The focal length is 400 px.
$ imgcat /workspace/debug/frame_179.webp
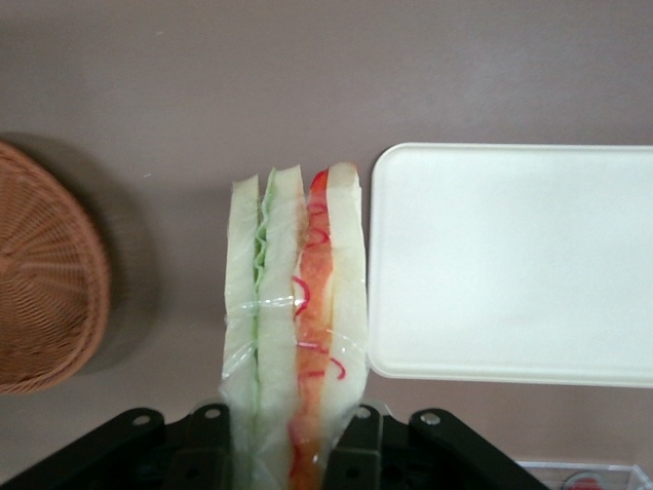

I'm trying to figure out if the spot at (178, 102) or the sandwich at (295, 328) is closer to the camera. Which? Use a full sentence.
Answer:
Looking at the spot at (178, 102) and the sandwich at (295, 328), what sits nearer the lens is the sandwich at (295, 328).
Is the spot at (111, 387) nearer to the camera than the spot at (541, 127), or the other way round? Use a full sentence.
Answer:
When the spot at (541, 127) and the spot at (111, 387) are compared by distance to the camera, the closer is the spot at (541, 127).
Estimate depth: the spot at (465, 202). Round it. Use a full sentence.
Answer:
From the lens, the spot at (465, 202) is about 0.41 m away.
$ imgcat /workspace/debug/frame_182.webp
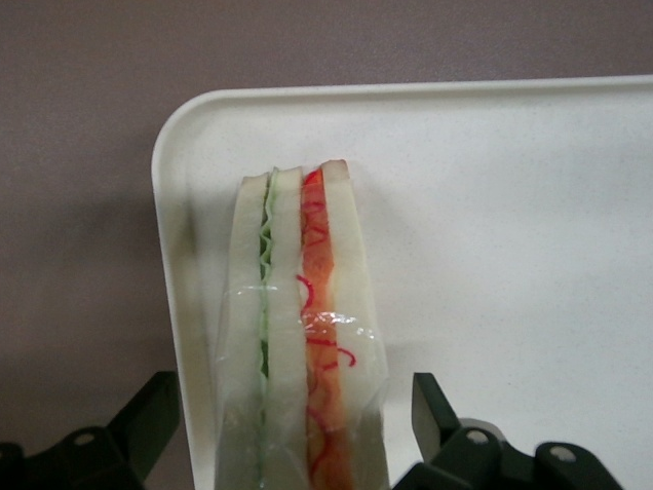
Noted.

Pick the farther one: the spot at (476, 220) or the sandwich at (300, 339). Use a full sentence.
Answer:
Comparing the spot at (476, 220) with the sandwich at (300, 339), the object at greater depth is the spot at (476, 220).
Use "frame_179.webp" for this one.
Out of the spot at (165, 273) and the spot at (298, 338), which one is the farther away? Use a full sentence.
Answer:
Given the spot at (165, 273) and the spot at (298, 338), the farther one from the lens is the spot at (165, 273).
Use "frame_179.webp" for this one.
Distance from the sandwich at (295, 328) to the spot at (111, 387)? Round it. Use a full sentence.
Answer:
The Euclidean distance from the spot at (111, 387) to the sandwich at (295, 328) measures 0.49 m.
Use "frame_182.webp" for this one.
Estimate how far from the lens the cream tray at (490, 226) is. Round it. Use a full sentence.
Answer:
The camera depth at the cream tray at (490, 226) is 0.18 m.
